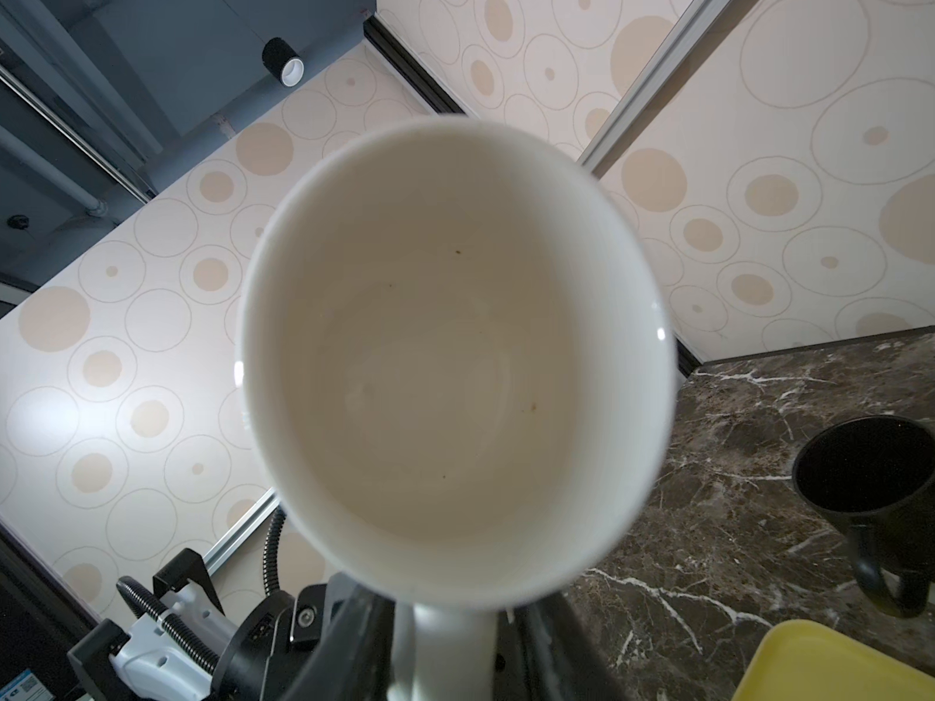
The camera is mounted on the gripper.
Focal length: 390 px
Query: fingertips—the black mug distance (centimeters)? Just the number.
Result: 40.7
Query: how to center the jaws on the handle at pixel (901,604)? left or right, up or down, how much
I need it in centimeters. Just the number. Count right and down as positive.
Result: (29.4, 16.9)
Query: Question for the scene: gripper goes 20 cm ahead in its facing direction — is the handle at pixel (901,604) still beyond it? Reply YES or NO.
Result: NO.
